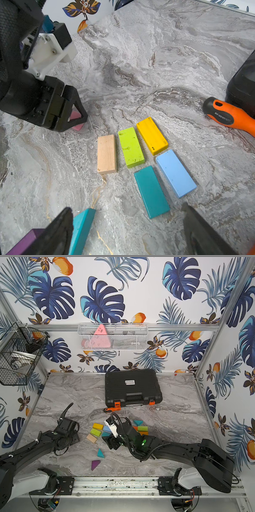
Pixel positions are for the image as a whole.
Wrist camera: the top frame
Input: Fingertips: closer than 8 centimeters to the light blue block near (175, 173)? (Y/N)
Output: N
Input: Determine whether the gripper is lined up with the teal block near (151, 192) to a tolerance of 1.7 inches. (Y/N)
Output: N
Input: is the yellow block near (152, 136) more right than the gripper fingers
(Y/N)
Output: Y
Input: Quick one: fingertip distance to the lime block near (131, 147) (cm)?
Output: around 15.0 centimeters
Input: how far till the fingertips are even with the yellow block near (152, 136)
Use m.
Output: around 0.157 meters
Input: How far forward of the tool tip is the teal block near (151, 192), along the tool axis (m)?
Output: around 0.086 meters
